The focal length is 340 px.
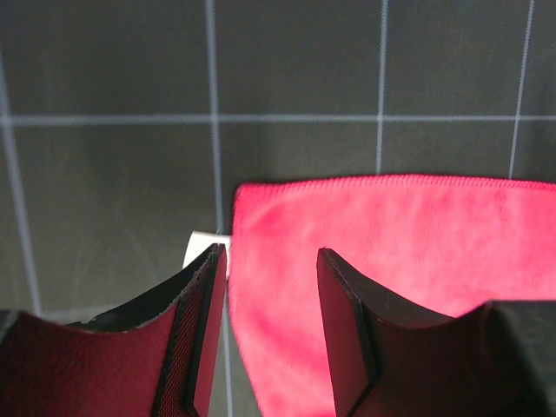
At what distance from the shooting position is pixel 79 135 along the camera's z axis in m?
0.179

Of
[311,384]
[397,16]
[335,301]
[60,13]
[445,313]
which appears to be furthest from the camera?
[445,313]

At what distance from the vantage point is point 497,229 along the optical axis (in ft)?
0.837

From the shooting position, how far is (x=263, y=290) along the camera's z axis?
0.713ft

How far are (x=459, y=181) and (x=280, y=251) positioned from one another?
135mm

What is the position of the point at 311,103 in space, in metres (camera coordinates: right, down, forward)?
(0.020, -0.064, 0.204)

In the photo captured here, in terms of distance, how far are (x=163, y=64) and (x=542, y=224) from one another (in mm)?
295

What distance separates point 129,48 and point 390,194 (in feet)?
0.579

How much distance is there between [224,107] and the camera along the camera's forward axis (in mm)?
193

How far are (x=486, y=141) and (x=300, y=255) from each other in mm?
155

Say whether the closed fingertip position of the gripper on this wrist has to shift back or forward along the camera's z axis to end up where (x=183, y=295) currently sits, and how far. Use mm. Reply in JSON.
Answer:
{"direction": "back", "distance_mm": 61}

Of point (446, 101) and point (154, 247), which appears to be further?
point (446, 101)

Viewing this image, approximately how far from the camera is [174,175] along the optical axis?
194 mm

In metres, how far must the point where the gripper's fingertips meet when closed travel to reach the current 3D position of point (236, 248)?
0.063

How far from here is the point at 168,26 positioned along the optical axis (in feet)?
0.586

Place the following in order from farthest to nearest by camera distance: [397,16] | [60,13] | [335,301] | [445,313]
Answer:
[445,313] → [397,16] → [60,13] → [335,301]

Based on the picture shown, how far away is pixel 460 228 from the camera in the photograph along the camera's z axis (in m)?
0.245

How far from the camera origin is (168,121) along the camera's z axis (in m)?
0.188

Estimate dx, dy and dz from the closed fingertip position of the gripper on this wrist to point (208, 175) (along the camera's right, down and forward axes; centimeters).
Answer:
(-3.7, -3.9, 4.9)

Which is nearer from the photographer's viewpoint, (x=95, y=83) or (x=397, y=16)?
(x=95, y=83)

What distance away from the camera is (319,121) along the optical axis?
20.8cm

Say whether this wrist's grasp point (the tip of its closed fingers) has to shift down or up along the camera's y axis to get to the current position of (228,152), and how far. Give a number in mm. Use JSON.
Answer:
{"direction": "up", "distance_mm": 52}

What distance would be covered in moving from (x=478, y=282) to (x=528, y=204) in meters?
0.070

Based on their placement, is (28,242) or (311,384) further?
(311,384)

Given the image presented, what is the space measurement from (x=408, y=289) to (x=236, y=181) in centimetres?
14.7

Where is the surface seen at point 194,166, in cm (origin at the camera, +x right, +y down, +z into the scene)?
(-4.9, -2.5, 19.6)

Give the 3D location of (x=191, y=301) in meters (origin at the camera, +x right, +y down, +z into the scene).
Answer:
(-0.024, 0.025, 0.092)
